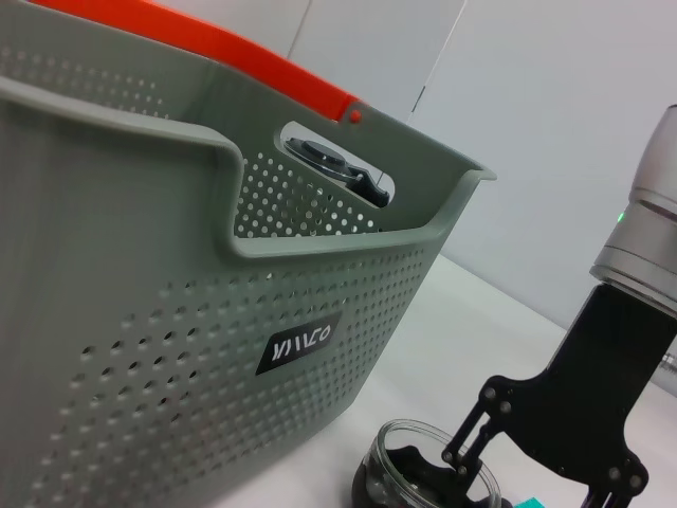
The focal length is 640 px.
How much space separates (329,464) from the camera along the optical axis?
1.307 feet

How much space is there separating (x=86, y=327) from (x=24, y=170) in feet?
0.18

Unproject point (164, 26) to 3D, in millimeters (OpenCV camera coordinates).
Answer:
(-117, -162, 454)

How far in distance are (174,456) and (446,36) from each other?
33.30 inches

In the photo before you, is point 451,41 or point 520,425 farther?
point 451,41

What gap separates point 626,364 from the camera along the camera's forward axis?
0.32 metres

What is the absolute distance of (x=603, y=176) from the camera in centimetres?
87.2

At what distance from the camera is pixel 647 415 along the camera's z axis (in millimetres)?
723

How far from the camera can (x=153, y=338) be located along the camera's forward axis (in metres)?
0.21

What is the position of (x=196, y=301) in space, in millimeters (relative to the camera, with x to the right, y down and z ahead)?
(-45, 14, 216)

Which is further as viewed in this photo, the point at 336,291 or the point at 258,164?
the point at 258,164

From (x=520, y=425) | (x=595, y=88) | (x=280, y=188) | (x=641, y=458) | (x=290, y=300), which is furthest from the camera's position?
(x=595, y=88)

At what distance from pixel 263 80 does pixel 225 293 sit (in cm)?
31.5

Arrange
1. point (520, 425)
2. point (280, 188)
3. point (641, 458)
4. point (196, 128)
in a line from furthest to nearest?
point (641, 458) → point (280, 188) → point (520, 425) → point (196, 128)

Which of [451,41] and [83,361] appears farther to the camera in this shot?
[451,41]

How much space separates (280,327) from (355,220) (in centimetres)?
22.0

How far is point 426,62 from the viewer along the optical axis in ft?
3.15

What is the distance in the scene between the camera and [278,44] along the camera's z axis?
2.132 ft

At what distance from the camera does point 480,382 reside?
1.995ft

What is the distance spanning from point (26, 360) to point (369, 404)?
33.7 cm

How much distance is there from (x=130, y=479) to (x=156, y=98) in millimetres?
314

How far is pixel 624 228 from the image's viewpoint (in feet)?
1.08

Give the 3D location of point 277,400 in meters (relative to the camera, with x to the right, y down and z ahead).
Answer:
(-0.026, 0.068, 0.307)
